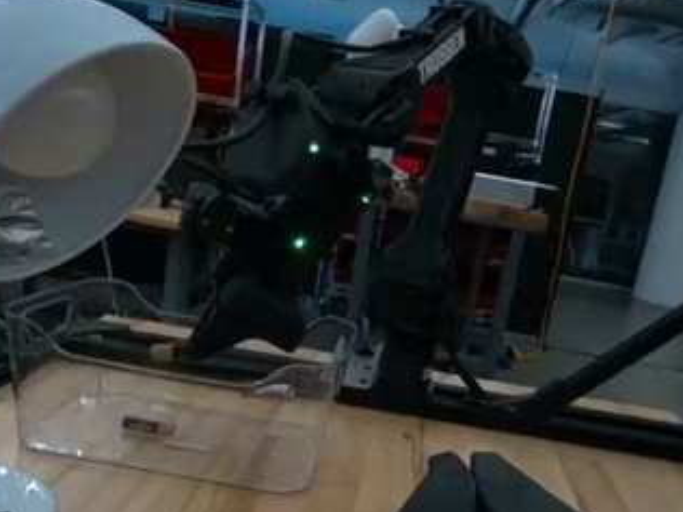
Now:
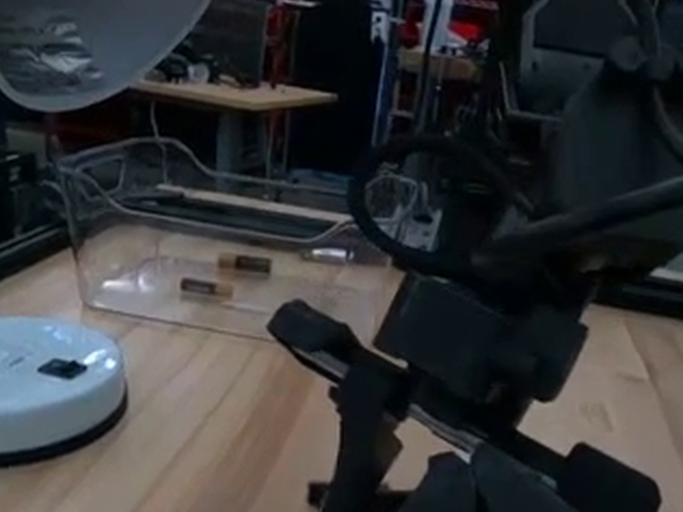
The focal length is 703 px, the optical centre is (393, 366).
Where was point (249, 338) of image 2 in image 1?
[189, 478]
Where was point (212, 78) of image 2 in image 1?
[164, 203]
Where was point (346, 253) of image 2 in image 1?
[288, 388]
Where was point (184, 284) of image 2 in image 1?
[126, 422]
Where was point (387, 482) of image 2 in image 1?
out of view
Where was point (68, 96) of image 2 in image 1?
[18, 265]
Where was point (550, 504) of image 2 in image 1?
on the gripper
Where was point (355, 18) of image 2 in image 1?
hidden
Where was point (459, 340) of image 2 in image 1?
moved
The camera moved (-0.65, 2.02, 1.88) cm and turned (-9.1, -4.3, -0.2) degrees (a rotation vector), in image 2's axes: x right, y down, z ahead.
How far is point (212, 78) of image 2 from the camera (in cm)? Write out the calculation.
In image 1: (164, 203)
Lens distortion: small
Corrected for the turn = (164, 203) rotated by (9.1, 4.3, 0.2) degrees = (212, 84)
Shift in y = 84 − 78 = 6 px, too small to triangulate
Estimated depth ≈ 284.2 cm
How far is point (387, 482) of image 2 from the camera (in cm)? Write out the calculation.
In image 1: out of view, so can't triangulate
Estimated depth ≈ 38.7 cm
